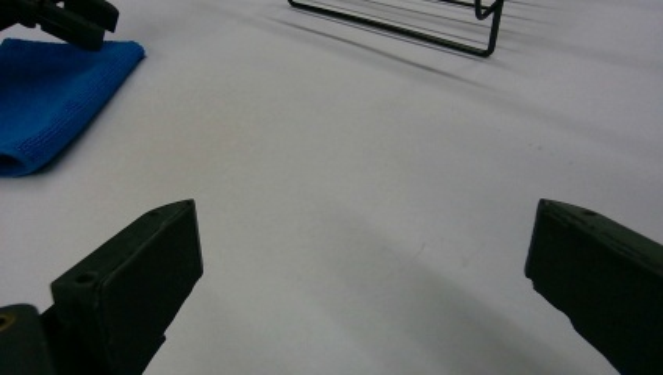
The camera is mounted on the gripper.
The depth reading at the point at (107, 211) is 21.0 cm.
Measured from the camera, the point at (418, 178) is 17.4 cm away.
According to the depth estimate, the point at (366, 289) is 14.6 cm from the camera.
